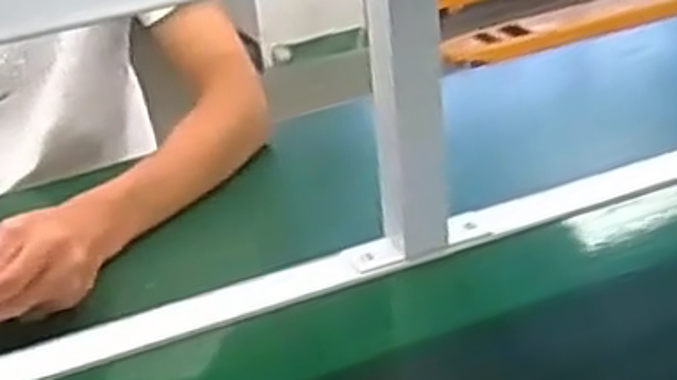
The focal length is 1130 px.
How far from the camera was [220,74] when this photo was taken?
1013mm

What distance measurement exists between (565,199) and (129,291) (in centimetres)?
34.7

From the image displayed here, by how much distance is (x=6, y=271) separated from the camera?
31.56 inches

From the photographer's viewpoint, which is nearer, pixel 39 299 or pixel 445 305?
pixel 39 299

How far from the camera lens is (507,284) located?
91.8 cm

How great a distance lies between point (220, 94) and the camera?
3.295ft

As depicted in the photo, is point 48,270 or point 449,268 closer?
point 48,270

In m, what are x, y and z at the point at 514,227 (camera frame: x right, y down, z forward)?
(0.138, 0.030, 0.895)

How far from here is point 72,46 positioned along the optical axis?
1.023 meters

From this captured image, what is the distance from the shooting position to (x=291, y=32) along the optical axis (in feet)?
9.270

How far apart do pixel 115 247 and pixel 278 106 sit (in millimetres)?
1988

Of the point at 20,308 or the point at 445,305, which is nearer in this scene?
the point at 20,308

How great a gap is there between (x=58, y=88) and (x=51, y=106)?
0.059 feet

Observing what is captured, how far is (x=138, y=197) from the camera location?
0.917 metres

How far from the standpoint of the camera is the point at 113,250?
0.895 metres

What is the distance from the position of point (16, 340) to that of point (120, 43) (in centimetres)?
34.2

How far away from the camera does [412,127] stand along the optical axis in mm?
829

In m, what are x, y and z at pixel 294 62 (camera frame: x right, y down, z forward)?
(-0.111, -0.319, 2.853)

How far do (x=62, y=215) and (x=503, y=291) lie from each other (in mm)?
354

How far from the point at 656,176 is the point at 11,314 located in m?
0.493

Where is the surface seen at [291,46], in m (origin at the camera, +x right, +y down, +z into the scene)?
(-0.119, -0.357, 2.840)
